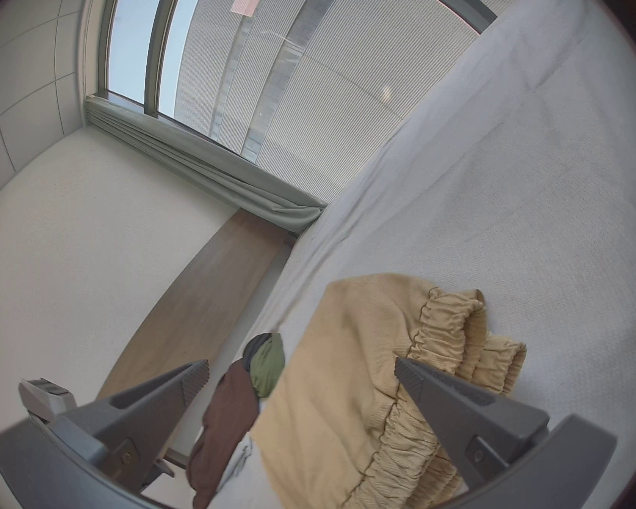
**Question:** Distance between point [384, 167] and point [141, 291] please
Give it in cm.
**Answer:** Straight line: 120.6 cm.

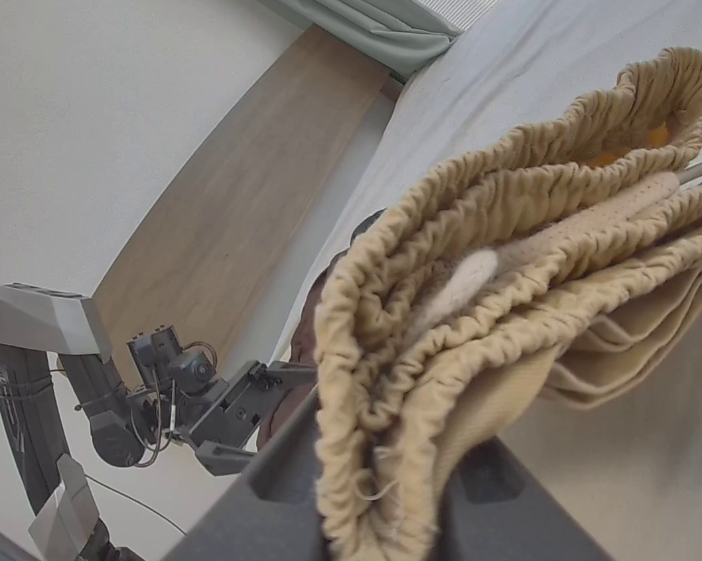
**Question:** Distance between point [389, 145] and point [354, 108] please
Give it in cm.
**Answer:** Straight line: 33.3 cm.

